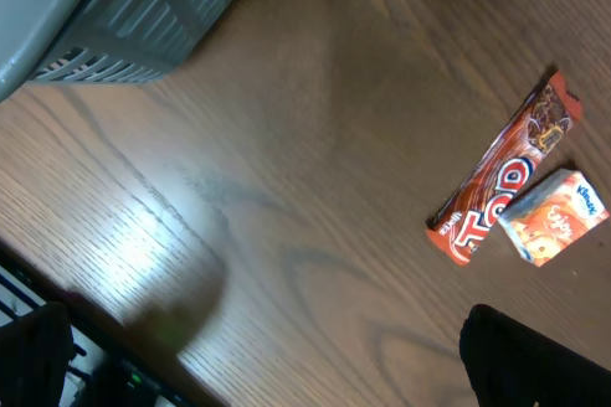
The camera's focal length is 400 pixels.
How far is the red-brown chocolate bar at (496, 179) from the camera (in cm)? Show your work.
Actual span ≈ 17.2 cm
Edges: (443, 249), (566, 90)
Span in pixels = sqrt((566 - 443)^2 + (249 - 90)^2) = 201 px
Depth = focal length * actual span / span in pixels = 400 * 17.2 / 201 = 34.2 cm
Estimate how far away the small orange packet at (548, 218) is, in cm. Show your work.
Actual span ≈ 7.7 cm
Edges: (514, 244), (591, 187)
Span in pixels = sqrt((591 - 514)^2 + (244 - 187)^2) = 96 px
Depth = focal length * actual span / span in pixels = 400 * 7.7 / 96 = 32.1 cm
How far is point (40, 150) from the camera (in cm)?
36.2
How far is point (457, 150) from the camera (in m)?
0.36
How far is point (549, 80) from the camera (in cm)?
34.2
